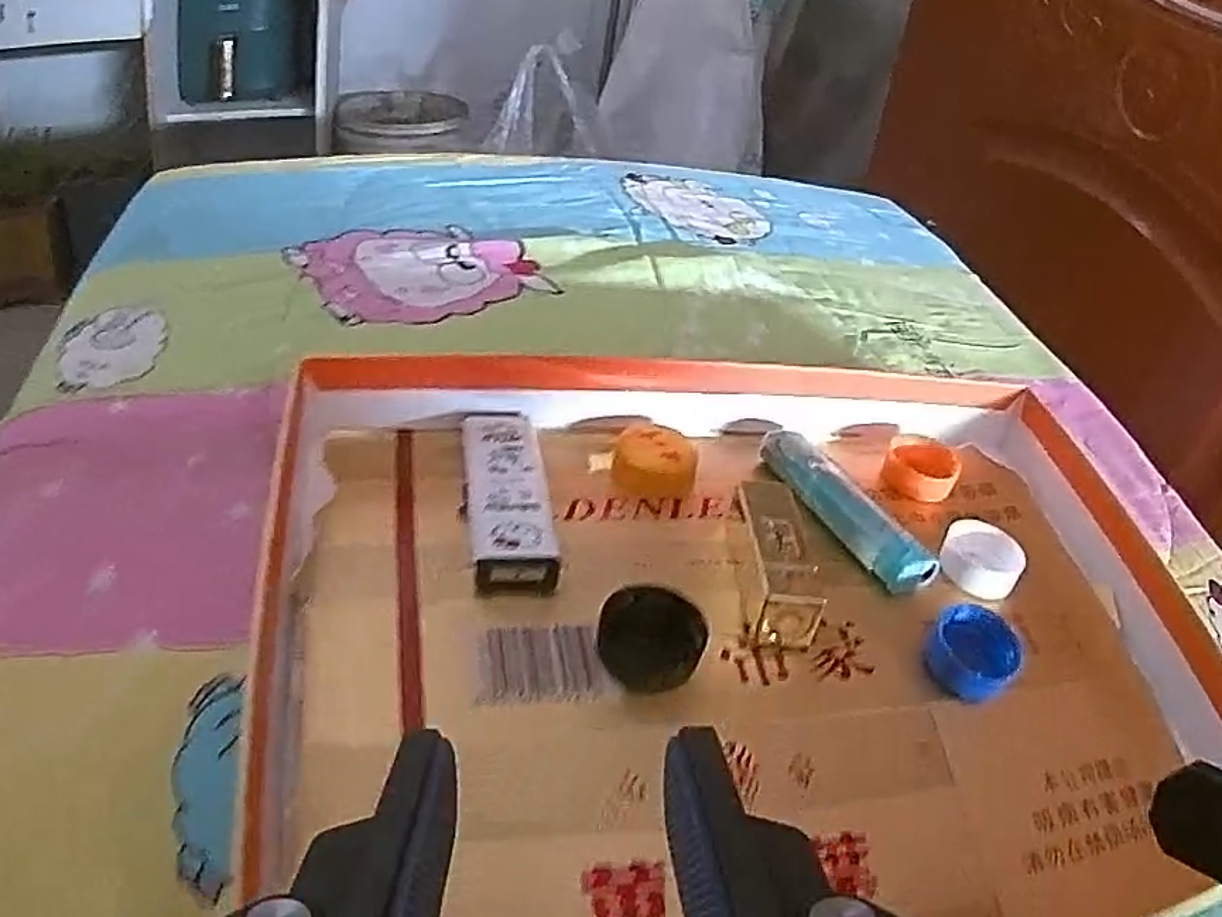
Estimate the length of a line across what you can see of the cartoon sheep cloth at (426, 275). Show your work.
Physical size ≈ 11.6 cm
Edges: (306, 279), (542, 272)
Apparent size = √((542 - 306)² + (279 - 272)²) = 236 px
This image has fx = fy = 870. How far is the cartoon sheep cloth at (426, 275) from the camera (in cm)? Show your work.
Distance = focal length · physical size / apparent size = 870 · 11.6 / 236 = 42.8 cm
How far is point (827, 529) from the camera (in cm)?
29.3
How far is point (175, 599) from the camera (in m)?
0.240
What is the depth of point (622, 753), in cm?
21.7
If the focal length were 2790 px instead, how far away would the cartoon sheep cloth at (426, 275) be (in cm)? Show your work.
Distance = focal length · physical size / apparent size = 2790 · 11.6 / 236 = 137.1 cm
